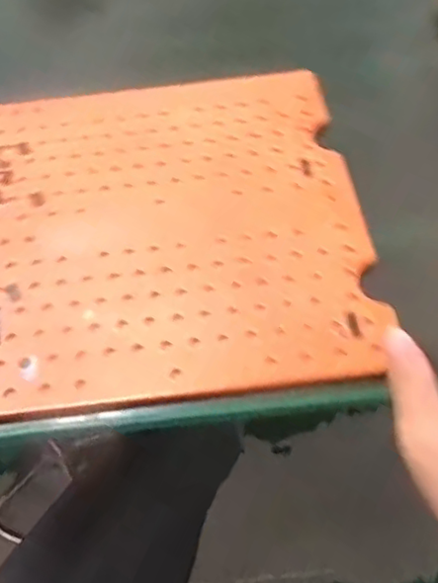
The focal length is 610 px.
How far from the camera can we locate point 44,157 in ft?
1.591

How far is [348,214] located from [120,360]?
0.646 feet

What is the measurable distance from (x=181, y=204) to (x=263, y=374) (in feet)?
0.477

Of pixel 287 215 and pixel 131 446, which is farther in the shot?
pixel 131 446

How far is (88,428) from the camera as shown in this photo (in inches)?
15.54

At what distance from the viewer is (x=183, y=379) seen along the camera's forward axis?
0.400m

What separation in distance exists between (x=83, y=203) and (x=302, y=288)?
0.178 meters

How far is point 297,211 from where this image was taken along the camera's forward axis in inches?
17.97

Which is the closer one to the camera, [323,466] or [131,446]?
[131,446]

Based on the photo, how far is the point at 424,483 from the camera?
310 mm

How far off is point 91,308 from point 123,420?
0.078m

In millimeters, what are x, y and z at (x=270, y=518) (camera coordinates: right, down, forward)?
(93, 417, 1223)

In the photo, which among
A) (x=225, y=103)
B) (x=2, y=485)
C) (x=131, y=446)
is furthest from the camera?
(x=2, y=485)

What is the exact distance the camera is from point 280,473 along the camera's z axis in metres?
1.248

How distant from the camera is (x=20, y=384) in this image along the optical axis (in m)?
0.398

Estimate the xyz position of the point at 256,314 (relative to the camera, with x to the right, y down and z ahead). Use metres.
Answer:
(0.025, 0.014, 0.420)

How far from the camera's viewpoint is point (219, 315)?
42.0 centimetres

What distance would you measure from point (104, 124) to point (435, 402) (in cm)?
34.0

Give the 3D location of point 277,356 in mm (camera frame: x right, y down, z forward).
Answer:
(37, 40, 406)

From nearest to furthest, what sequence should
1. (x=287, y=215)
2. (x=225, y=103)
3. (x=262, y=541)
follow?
1. (x=287, y=215)
2. (x=225, y=103)
3. (x=262, y=541)

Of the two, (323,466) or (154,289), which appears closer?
(154,289)

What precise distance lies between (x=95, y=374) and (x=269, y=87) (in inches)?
11.51

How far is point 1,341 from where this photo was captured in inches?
16.13
